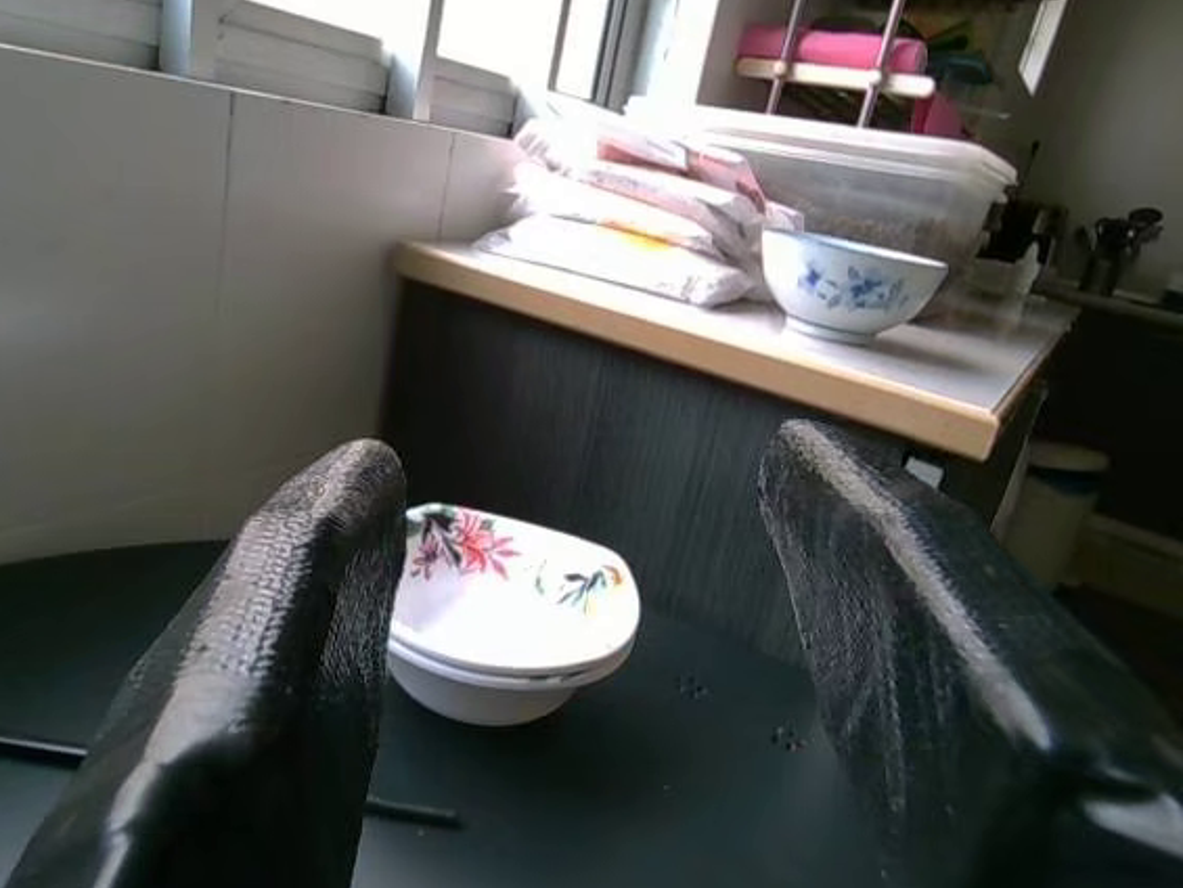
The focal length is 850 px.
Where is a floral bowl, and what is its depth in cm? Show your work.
Pixel: (840, 290)
Edges: (765, 273), (920, 308)
Apparent span = √((920 − 765)² + (308 − 273)²) = 159 px
True span ≈ 9.8 cm
Depth = focal length × true span / apparent span = 850 × 9.8 / 159 = 52.4 cm
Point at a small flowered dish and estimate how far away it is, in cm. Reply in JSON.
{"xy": [509, 597], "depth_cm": 45.2}
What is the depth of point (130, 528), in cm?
52.5
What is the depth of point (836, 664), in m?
0.084
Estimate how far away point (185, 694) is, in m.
0.058
